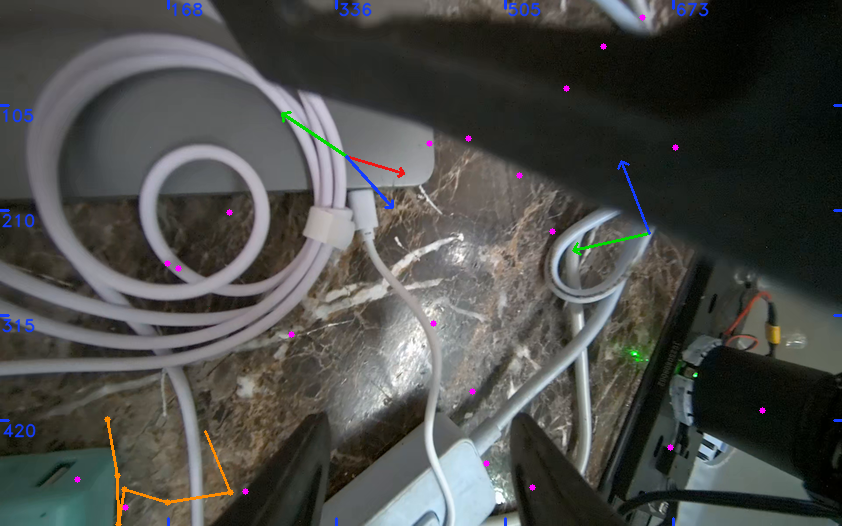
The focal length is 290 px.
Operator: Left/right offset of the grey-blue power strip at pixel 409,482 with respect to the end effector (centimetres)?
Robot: left by 0.3 cm
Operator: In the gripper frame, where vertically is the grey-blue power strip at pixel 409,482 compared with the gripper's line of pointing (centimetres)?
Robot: down by 4.5 cm
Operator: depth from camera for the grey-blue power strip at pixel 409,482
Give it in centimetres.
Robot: 12.4 cm
